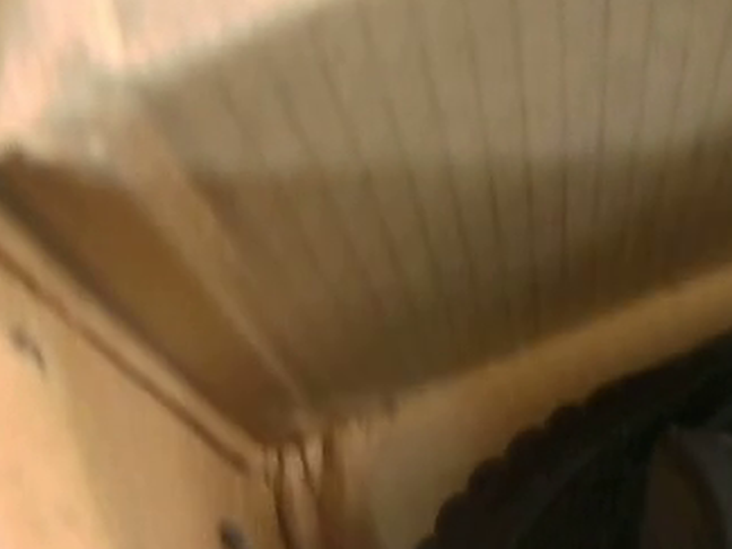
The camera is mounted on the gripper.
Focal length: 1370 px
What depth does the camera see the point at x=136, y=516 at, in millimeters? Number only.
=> 135
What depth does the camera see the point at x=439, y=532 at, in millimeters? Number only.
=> 215
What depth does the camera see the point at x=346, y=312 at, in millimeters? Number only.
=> 176
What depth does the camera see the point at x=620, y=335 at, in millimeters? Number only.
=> 224
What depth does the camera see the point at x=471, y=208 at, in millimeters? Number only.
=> 160
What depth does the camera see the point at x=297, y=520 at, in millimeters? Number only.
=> 223
